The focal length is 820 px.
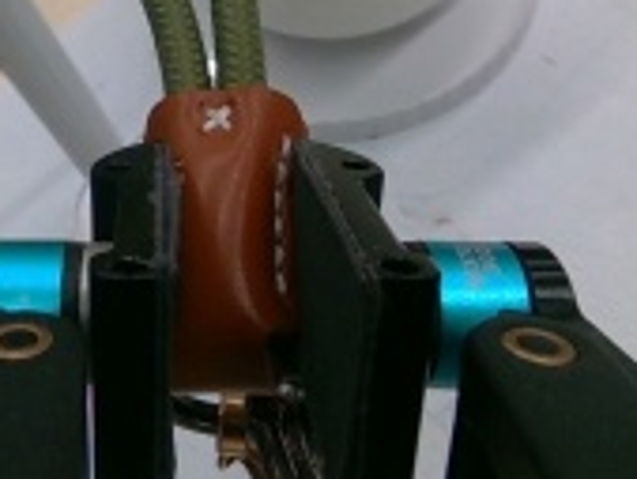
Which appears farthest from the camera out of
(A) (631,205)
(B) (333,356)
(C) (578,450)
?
(A) (631,205)

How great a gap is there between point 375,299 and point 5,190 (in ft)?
1.068

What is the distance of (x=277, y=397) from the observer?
103 millimetres

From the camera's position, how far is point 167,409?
8.1 cm

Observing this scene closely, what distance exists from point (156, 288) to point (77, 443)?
0.020 metres

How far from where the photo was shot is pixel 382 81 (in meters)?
0.347

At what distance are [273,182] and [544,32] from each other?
11.24 inches

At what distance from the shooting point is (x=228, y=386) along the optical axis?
0.101 metres

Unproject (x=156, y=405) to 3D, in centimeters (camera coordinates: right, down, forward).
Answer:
(-1.6, 1.6, 7.9)

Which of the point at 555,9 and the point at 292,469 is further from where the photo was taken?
the point at 555,9

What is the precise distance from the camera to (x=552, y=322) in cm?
8.1

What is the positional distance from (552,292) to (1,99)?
1.168 feet

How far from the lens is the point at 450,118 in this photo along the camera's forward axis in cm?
35.1

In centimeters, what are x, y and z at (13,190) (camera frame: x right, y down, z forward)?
(-14.2, -2.2, 36.4)

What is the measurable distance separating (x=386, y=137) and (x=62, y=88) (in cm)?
15.0

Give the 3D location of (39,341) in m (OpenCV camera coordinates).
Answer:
(-0.025, 0.009, 0.070)

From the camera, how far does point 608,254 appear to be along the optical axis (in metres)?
0.321

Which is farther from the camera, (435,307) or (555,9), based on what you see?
(555,9)

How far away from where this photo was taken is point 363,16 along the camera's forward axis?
31.7 cm

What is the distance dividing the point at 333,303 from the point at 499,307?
16 millimetres

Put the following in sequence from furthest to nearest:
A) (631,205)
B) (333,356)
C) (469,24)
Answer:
(469,24)
(631,205)
(333,356)

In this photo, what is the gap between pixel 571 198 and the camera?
33.2 centimetres
